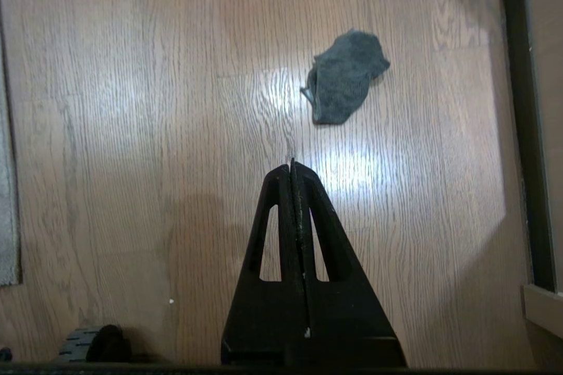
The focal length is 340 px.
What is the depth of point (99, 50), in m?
0.616
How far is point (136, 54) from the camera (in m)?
0.612
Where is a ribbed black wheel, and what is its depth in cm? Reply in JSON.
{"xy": [96, 344], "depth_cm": 51.6}
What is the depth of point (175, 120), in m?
0.606
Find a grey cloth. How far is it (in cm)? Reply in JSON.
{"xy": [351, 63], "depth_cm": 53.2}
